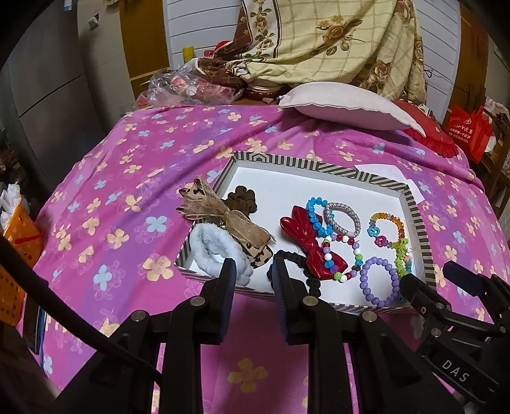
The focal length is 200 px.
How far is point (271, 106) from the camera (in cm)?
55.1
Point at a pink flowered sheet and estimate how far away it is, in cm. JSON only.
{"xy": [115, 230], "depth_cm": 26.8}
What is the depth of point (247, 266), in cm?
21.2
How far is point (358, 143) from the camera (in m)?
0.420
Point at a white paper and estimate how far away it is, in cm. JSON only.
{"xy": [390, 171], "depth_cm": 36.4}
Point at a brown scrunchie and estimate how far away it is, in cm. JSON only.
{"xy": [241, 200], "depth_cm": 27.7}
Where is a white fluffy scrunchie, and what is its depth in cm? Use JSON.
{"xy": [207, 239], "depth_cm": 21.5}
